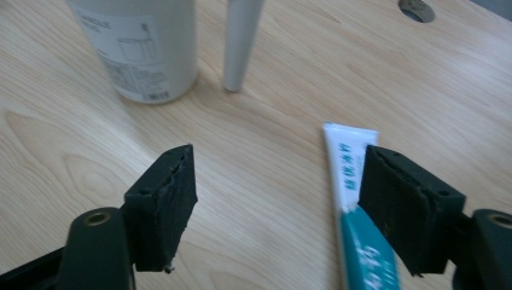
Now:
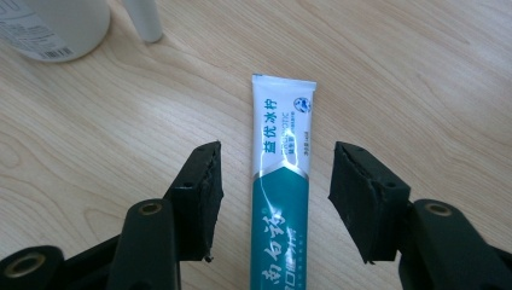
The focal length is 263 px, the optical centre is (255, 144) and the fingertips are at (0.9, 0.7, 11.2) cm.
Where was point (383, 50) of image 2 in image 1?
[423, 108]
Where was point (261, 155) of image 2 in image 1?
[343, 192]
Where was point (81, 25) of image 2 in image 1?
[185, 74]
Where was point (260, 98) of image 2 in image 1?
[334, 142]
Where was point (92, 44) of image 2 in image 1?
[183, 91]
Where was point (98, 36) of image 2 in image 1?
[188, 85]
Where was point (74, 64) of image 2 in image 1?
[164, 107]
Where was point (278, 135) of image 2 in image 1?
[356, 175]
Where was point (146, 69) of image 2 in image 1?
[228, 114]
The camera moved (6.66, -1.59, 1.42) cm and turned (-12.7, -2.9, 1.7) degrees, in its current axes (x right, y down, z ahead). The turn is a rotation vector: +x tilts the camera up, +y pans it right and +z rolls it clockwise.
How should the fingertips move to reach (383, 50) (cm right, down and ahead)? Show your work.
Match in image 1: (423, 108)
Lens distortion: small
Corrected for the turn = (423, 108) rotated by (12.7, 2.9, -1.7) degrees = (451, 37)
Shift in x = 451 - 383 = 68 px
Pixels from centre = 451 - 255 = 196 px
Depth = (focal length * move right - pixels from centre * move ahead) / shift = (263 * 6.66 - 196 * 1.42) / 68 = (1751.58 - 278.32) / 68 = 1473.26 / 68 = 21.7 cm
Right of the camera = (x - centre x) * depth / focal length = (383 - 255) * 21.7 / 263 = 10.6 cm
Down from the camera = (y - centre y) * depth / focal length = (50 - 144) * 21.7 / 263 = -7.8 cm
From the fingertips = (right, down, depth) - fingertips = (10.6, -7.8, 21.7) - (0.9, 0.7, 11.2) = (9.7, -8.5, 10.5) cm
Is that point where the fingertips would close? no
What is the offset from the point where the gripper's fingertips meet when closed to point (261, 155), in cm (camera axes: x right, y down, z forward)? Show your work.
Match in image 1: (343, 192)
Lens distortion: small
Corrected for the turn = (343, 192) rotated by (12.7, 2.9, -1.7) degrees = (357, 131)
Shift in x = 357 - 261 = 96 px
Pixels from centre = 357 - 255 = 102 px
Depth = (focal length * move right - pixels from centre * move ahead) / shift = (263 * 6.66 - 102 * 1.42) / 96 = (1751.58 - 144.84) / 96 = 1606.74 / 96 = 16.7 cm
Right of the camera = (x - centre x) * depth / focal length = (261 - 255) * 16.7 / 263 = 0.4 cm
Down from the camera = (y - centre y) * depth / focal length = (155 - 144) * 16.7 / 263 = 0.7 cm
From the fingertips = (right, down, depth) - fingertips = (0.4, 0.7, 16.7) - (0.9, 0.7, 11.2) = (-0.5, 0.0, 5.5) cm
Is that point where the fingertips would close? no
